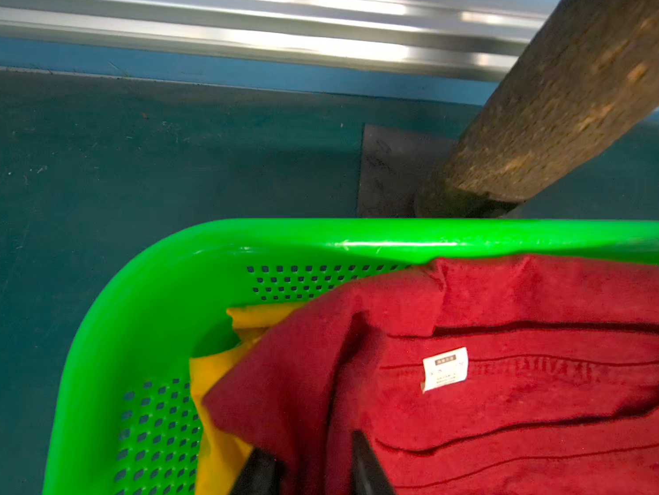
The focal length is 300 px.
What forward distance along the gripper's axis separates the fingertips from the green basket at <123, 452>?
1.7 centimeters
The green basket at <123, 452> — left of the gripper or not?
yep
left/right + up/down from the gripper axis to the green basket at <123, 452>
left 8.4 centimeters and down 4.2 centimeters
